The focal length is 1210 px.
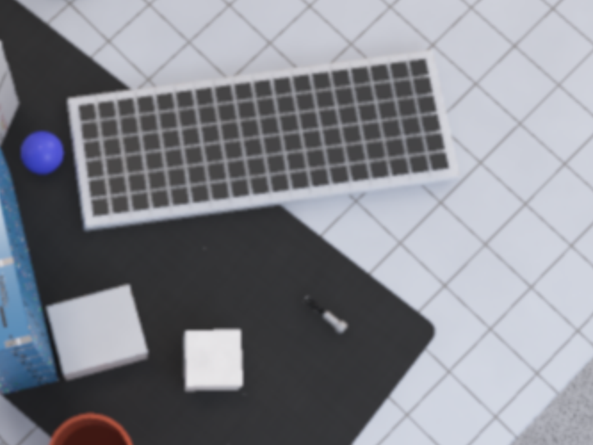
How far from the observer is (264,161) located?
1.154 m

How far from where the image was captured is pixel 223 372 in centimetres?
107.1

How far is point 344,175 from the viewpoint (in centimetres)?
115.8

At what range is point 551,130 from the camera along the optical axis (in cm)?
121.4

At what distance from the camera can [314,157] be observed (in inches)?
45.60

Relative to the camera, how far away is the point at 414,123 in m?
1.178

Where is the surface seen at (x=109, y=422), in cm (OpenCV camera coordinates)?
(-15.3, 16.6, 99.0)

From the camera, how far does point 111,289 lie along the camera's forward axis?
1074 millimetres

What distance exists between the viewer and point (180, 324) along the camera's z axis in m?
1.124

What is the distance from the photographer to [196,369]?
106.9cm
